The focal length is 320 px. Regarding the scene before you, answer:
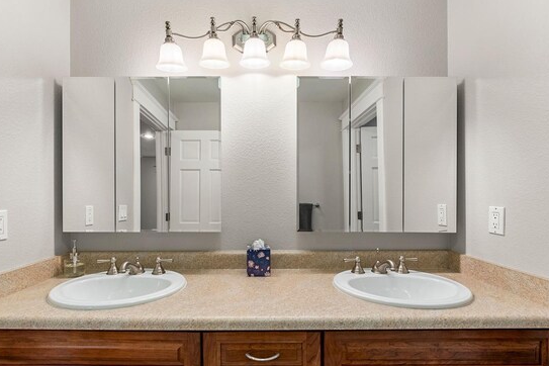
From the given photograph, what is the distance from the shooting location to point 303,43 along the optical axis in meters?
1.54

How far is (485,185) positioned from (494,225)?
7.1 inches

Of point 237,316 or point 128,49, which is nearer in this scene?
point 237,316

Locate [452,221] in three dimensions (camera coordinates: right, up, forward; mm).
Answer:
(838, -186, 1556)

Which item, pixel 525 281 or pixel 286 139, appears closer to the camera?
pixel 525 281

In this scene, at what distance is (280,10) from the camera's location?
1.65 metres

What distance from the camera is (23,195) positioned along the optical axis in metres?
1.27

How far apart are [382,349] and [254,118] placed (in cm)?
113

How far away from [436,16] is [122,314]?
194cm

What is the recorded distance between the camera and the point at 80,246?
1.58 metres

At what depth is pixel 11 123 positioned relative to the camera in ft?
4.00

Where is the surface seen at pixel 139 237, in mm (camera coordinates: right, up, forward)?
(-693, -277, 1608)

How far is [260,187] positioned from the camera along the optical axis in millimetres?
1613

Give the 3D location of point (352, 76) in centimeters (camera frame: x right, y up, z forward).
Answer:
(37, 51, 159)

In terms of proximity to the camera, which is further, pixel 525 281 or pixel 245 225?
pixel 245 225

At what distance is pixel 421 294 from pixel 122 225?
1.40 metres

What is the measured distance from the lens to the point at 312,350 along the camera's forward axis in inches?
39.7

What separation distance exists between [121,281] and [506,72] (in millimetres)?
1800

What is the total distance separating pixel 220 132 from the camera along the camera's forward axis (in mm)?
1596

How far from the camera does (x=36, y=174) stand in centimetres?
136

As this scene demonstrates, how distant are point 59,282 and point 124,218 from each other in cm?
38
